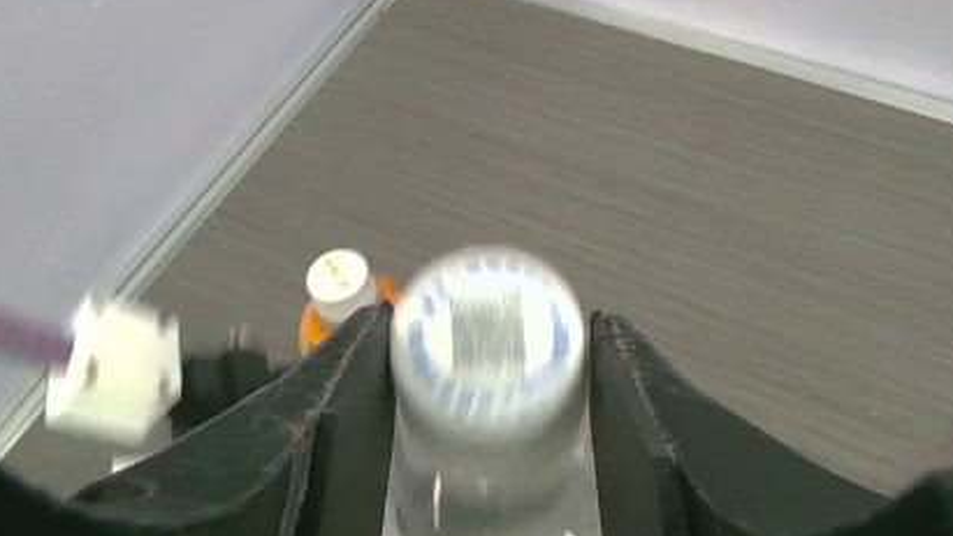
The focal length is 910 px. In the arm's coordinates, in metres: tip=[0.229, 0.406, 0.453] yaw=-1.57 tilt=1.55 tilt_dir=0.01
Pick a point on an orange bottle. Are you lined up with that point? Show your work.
Orange bottle: pixel (344, 286)
Where the gripper would land, going straight down: (491, 338)
Offset right in the image ≈ -0.102 m
Offset up in the image ≈ 0.158 m
Image right, in the arm's axes = (cos(yaw), sin(yaw)) = (cos(-1.57), sin(-1.57)) = (0.001, -1.000)
Image up, in the arm's axes = (-sin(yaw), cos(yaw)) = (1.000, 0.001)
Move = offset right × image right + offset up × image up = -0.102 × (0.001, -1.000) + 0.158 × (1.000, 0.001) = (0.158, 0.102) m
Target = tip + move = (0.229, 0.406) + (0.158, 0.102) = (0.387, 0.508) m
Length of the move = √(0.158² + 0.102²) = 0.188 m
Lined up (within 0.02 m)? 0.188 ≥ 0.02, so no
